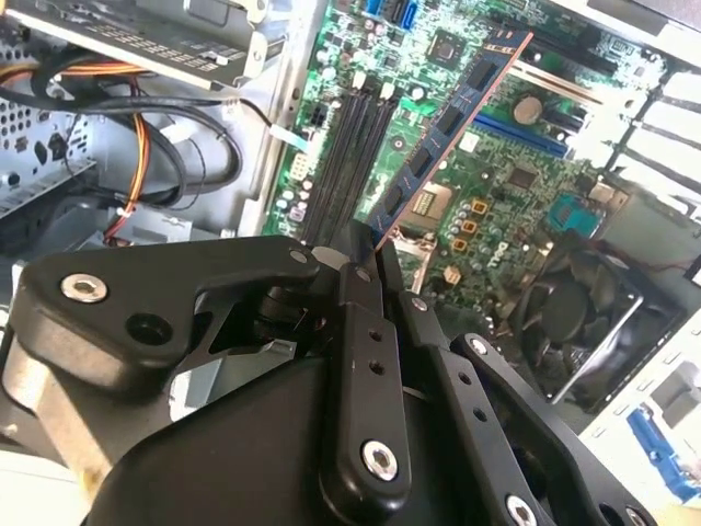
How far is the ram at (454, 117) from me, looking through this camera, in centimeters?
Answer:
14.4 centimeters
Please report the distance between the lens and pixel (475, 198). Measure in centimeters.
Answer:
35.6 centimeters
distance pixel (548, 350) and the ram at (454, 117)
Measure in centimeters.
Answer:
21.8 centimeters
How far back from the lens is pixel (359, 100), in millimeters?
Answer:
312 millimeters
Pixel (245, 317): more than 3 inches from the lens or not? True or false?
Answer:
true
